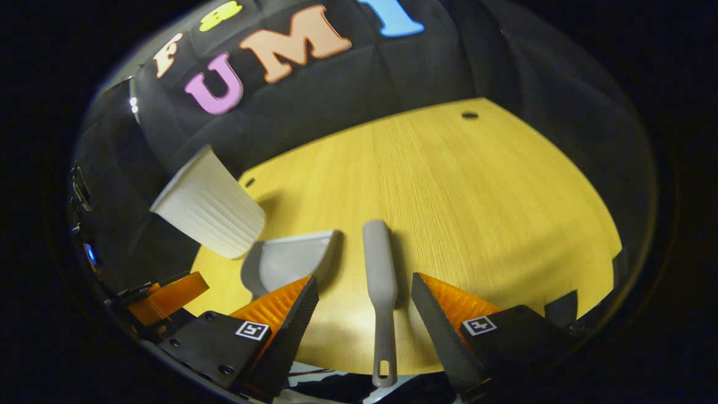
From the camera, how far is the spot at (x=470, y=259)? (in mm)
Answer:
192 millimetres, roughly.
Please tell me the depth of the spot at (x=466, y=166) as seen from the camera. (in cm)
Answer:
29.8 centimetres, roughly.
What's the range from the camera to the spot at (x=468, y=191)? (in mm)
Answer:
Its depth is about 262 millimetres.
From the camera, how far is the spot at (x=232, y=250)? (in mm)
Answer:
325 millimetres, roughly.
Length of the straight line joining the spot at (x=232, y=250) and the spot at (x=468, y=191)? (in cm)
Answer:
Roughly 42.9 centimetres.
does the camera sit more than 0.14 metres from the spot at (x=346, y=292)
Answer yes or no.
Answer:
yes
